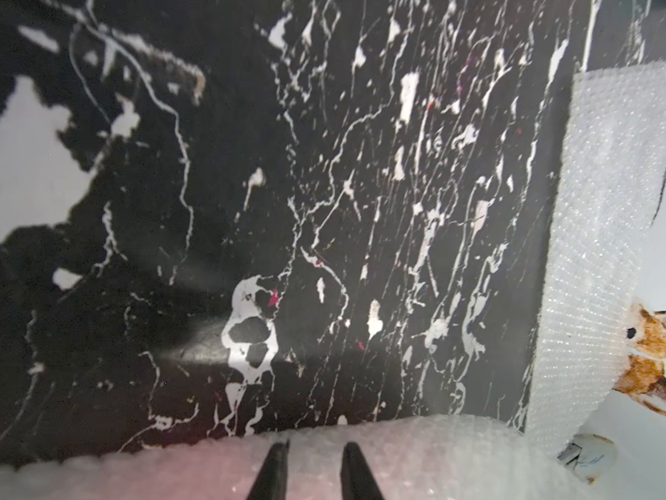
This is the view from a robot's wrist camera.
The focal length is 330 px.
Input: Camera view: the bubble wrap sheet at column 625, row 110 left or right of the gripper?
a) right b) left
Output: a
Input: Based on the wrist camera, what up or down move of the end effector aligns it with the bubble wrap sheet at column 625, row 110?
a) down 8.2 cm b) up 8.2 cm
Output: b
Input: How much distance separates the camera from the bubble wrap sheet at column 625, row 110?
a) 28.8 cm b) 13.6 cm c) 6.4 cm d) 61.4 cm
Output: a
